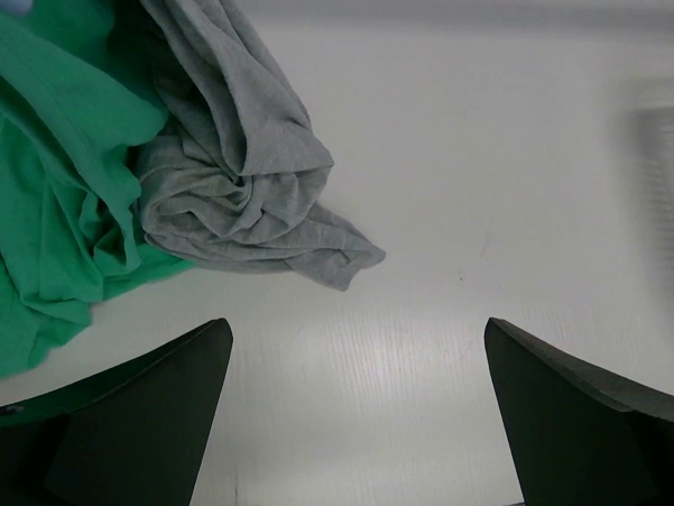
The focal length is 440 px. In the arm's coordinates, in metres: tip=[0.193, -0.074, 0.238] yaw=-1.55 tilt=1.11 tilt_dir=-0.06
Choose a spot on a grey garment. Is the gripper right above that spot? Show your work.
Grey garment: at (232, 174)
Where the gripper would land: (319, 356)
Offset right in the image ≈ -0.068 m
Offset up in the image ≈ 0.121 m
Image right, in the arm's axes = (cos(yaw), sin(yaw)) = (cos(-1.55), sin(-1.55)) = (0.021, -1.000)
Image up, in the arm's axes = (-sin(yaw), cos(yaw)) = (1.000, 0.021)
Move = offset right · image right + offset up · image up = -0.068 · (0.021, -1.000) + 0.121 · (1.000, 0.021) = (0.120, 0.071) m
Target = tip + move = (0.193, -0.074) + (0.120, 0.071) = (0.313, -0.003) m
Distance to move = √(0.120² + 0.071²) = 0.139 m
Lined up (within 0.02 m)? 0.139 ≥ 0.02, so no
